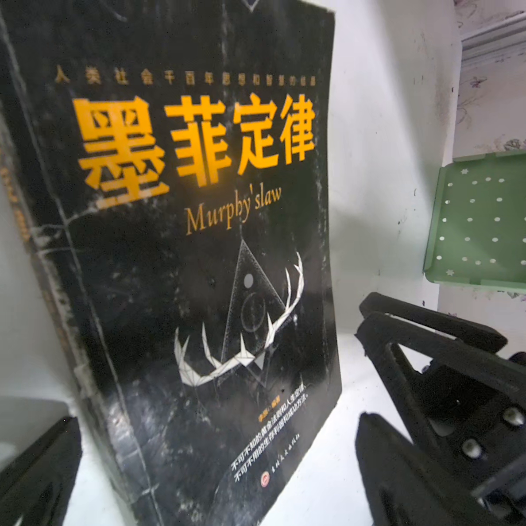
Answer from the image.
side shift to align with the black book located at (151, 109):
Left by 0.02 metres.
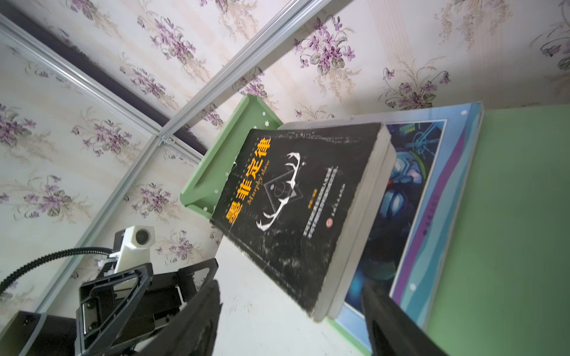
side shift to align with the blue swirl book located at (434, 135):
Right by 0.12 metres.
